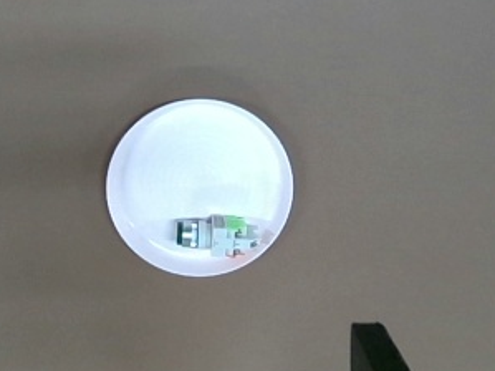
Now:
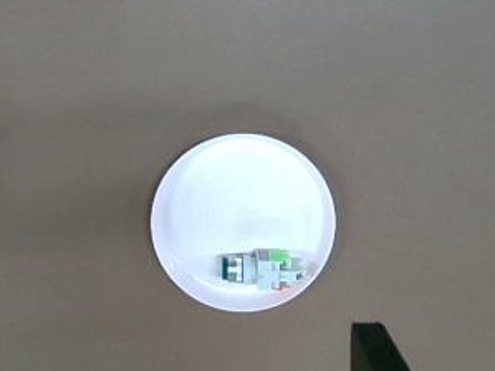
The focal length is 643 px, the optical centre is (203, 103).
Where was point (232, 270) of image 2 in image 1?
[187, 236]
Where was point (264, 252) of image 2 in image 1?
[219, 218]
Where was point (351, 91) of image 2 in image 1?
[317, 61]
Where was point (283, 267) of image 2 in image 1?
[238, 234]
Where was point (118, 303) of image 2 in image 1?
[70, 264]
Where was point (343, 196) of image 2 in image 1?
[303, 166]
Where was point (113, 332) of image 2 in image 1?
[64, 292]
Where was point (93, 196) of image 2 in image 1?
[48, 155]
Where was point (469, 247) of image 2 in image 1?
[423, 222]
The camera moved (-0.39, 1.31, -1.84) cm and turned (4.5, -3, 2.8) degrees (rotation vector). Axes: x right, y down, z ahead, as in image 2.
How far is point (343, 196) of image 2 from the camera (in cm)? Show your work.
In image 1: (303, 166)
Lens distortion: small
Without the rotation = (303, 166) rotated by (-4.5, 3, -2.8) degrees = (343, 212)
Parallax in y = 212 - 196 = 16 px
Pixels from centre = 212 - 103 = 109 px
Depth = (focal length * move down - pixels from centre * move ahead) / parallax = (643 * 1.31 - 109 * (-1.84)) / 16 = (842.33 - (-200.56)) / 16 = 1042.89 / 16 = 65.2 cm
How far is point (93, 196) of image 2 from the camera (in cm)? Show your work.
In image 1: (48, 155)
Lens distortion: small
Without the rotation = (48, 155) rotated by (-4.5, 3, -2.8) degrees = (86, 212)
Parallax in y = 212 - 196 = 16 px
Pixels from centre = 212 - 103 = 109 px
Depth = (focal length * move down - pixels from centre * move ahead) / parallax = (643 * 1.31 - 109 * (-1.84)) / 16 = (842.33 - (-200.56)) / 16 = 1042.89 / 16 = 65.2 cm
